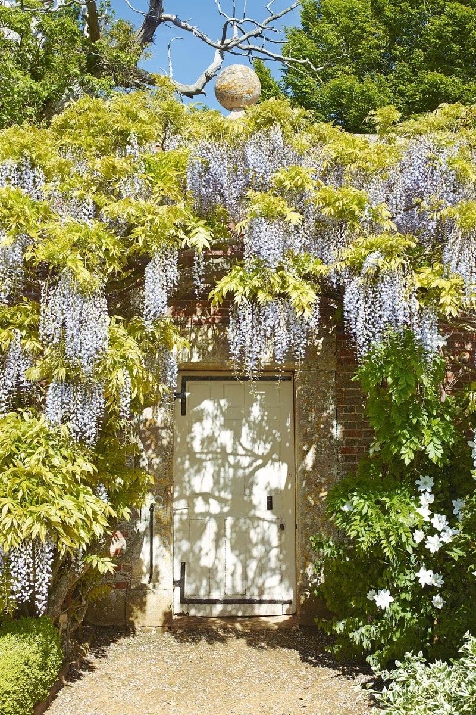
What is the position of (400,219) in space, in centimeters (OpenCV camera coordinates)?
(107, -91, 419)

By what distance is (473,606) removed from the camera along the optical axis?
366cm

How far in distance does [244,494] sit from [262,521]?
0.25m

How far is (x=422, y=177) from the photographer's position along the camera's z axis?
161 inches

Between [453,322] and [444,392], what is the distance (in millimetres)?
603

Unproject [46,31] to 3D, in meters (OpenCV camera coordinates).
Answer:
(-2.42, -4.12, 8.05)

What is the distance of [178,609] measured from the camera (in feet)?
16.4

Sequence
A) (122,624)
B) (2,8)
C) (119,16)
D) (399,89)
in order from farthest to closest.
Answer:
(399,89), (119,16), (2,8), (122,624)

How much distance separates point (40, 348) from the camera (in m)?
3.71

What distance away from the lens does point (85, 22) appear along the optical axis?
9.82 meters

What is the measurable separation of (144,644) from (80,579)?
2.59 ft

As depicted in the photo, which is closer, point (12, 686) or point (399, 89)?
point (12, 686)

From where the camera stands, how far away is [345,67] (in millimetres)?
12789

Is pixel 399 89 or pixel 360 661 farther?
pixel 399 89

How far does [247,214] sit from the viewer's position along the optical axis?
392 cm

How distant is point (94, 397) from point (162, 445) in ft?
4.78

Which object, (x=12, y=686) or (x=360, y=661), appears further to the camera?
(x=360, y=661)

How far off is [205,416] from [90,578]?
61.0 inches

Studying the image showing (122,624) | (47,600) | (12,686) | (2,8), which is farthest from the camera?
(2,8)

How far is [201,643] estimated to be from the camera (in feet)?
15.0

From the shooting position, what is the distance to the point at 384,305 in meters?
3.88

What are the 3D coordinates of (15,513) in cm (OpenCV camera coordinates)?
(-110, 77, 314)

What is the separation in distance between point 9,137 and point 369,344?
2.63 meters
